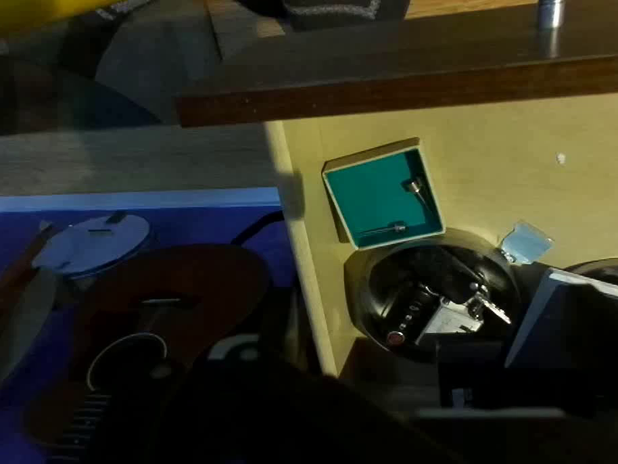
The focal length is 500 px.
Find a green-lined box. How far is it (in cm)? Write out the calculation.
Position in the image: (374, 193)
Edges: (336, 211), (431, 184)
Apparent span = sqrt((431 - 336)^2 + (211 - 184)^2) = 99 px
Real span: about 7.4 cm
Distance from the camera = focal length * real span / apparent span = 500 * 7.4 / 99 = 37.4 cm
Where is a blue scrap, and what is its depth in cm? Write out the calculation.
Position in the image: (526, 242)
Edges: (510, 262), (538, 229)
Apparent span = sqrt((538 - 510)^2 + (262 - 229)^2) = 43 px
Real span: about 3.3 cm
Distance from the camera = focal length * real span / apparent span = 500 * 3.3 / 43 = 38.4 cm
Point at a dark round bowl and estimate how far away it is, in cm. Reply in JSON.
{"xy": [374, 291], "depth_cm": 42.0}
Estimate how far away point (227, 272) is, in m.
0.951
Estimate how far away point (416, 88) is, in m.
0.209
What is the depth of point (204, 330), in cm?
82.8
